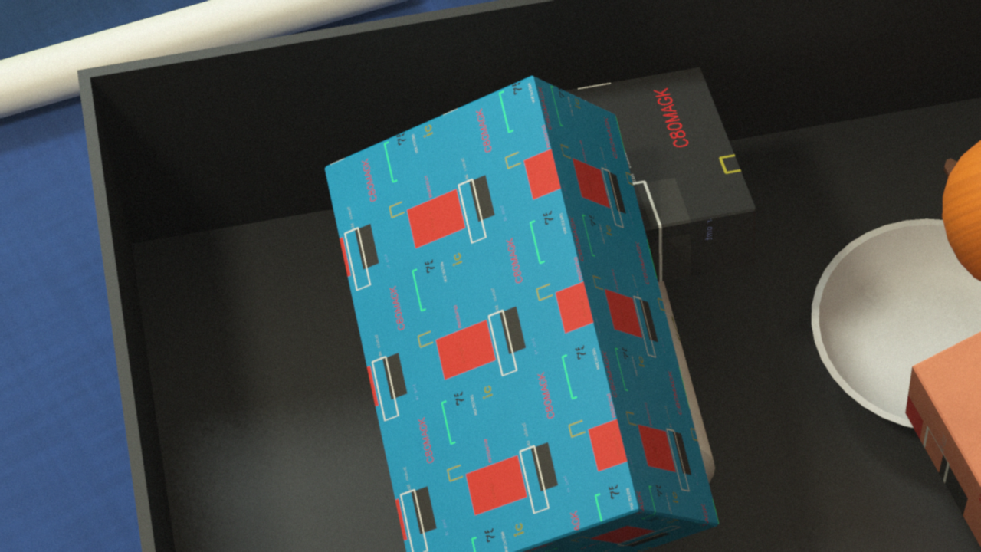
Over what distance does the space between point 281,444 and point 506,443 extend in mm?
170

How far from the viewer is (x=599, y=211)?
0.922 metres

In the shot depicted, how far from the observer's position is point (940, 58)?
1095mm

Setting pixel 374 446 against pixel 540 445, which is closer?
pixel 540 445

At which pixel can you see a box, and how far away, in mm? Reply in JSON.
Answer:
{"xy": [518, 333], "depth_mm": 899}

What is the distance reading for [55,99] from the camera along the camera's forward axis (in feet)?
3.693

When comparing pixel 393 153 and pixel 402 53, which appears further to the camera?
pixel 402 53

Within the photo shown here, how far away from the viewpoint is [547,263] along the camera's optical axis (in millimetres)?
897

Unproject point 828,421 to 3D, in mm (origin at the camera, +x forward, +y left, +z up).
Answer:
(1038, -137, -59)

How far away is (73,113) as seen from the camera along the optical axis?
3.722ft

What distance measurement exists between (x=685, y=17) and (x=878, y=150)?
12.7cm

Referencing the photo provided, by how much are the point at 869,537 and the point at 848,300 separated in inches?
4.15

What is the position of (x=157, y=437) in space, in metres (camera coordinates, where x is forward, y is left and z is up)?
(1.027, 0.134, -0.065)

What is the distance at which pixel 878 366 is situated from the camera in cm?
104.7

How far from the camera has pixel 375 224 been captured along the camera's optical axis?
36.91 inches

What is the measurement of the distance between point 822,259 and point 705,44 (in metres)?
0.106

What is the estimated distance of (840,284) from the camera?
1.056 m

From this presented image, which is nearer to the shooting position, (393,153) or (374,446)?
(393,153)
